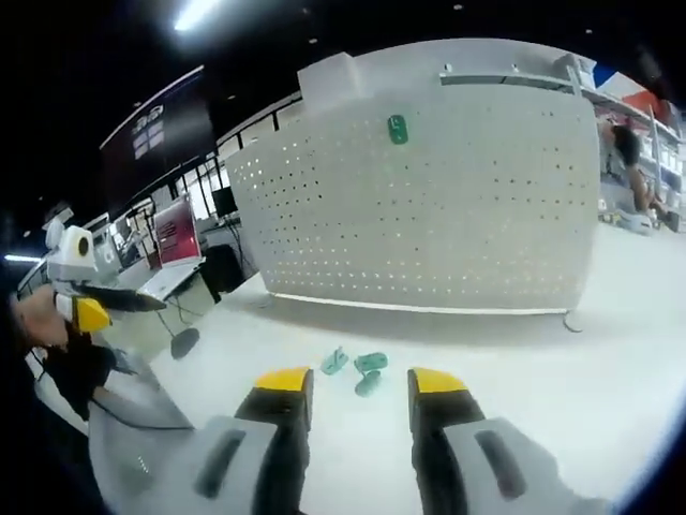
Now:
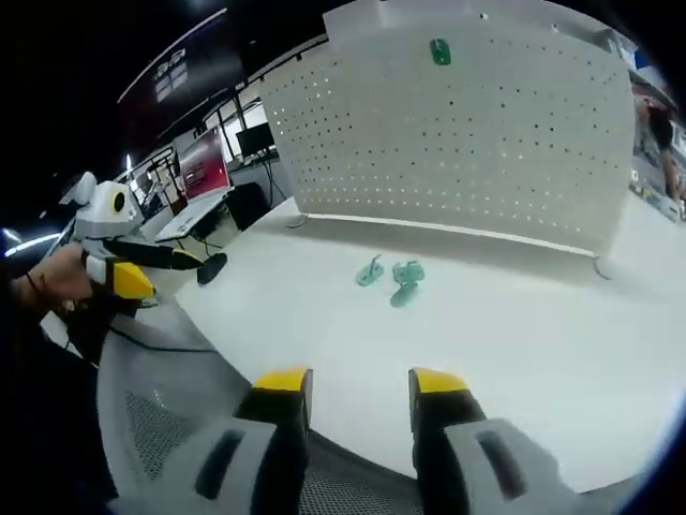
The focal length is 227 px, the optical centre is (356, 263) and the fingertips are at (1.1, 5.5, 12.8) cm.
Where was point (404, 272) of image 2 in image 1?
[367, 361]
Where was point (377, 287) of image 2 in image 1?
[342, 376]
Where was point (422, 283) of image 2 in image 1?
[385, 371]
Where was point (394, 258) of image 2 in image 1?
[358, 346]
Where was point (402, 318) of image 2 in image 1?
[369, 406]
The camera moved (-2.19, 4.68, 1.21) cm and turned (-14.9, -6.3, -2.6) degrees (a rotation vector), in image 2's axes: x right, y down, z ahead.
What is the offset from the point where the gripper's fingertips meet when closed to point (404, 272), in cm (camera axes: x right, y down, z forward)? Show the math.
In image 1: (367, 361)
Lens distortion: too large to triangulate
Depth by eye ≈ 33.1 cm
Right of the camera = (x - centre x) * depth / focal length = (404 - 356) * 33.1 / 227 = 7.0 cm
Down from the camera = (y - centre y) * depth / focal length = (272 - 263) * 33.1 / 227 = 1.3 cm
Offset = (right, down, depth) - fingertips = (7.0, 1.3, 33.1) - (1.1, 5.5, 12.8) = (5.9, -4.2, 20.3) cm
Between the fingers? no
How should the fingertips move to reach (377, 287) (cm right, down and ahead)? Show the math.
In image 1: (342, 376)
Lens distortion: too large to triangulate
Depth by eye ≈ 32.8 cm
Right of the camera = (x - centre x) * depth / focal length = (377 - 356) * 32.8 / 227 = 3.0 cm
Down from the camera = (y - centre y) * depth / focal length = (287 - 263) * 32.8 / 227 = 3.5 cm
Offset = (right, down, depth) - fingertips = (3.0, 3.5, 32.8) - (1.1, 5.5, 12.8) = (1.9, -2.0, 20.0) cm
Between the fingers? no
